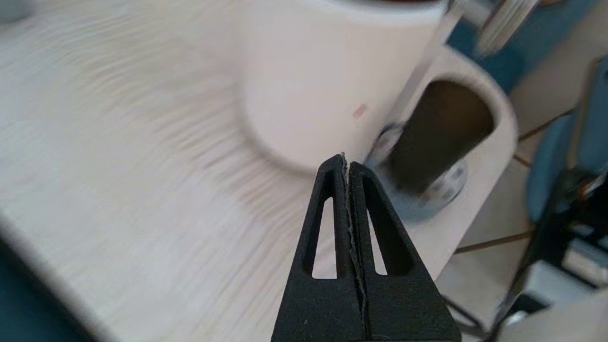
How far are the surface at 235,136 and the surface at 166,100 from each other?
1. 10.8 cm
2. 4.7 cm
3. 7.2 cm
Answer:
1. 10.8 cm
The surface at 235,136 is how far from the camera?
1. 88.0 cm
2. 47.8 cm
Answer:
2. 47.8 cm
Is the surface at 202,268 in front of the surface at 166,100, as seen from the camera?
1. No
2. Yes
Answer:
2. Yes
the depth at the surface at 173,123?
1. 47.4 cm
2. 100.9 cm
Answer:
1. 47.4 cm
Give the depth of the surface at 516,91 relative to the camera.
1. 139.3 cm
2. 392.9 cm
3. 233.9 cm
4. 659.8 cm
Answer:
1. 139.3 cm
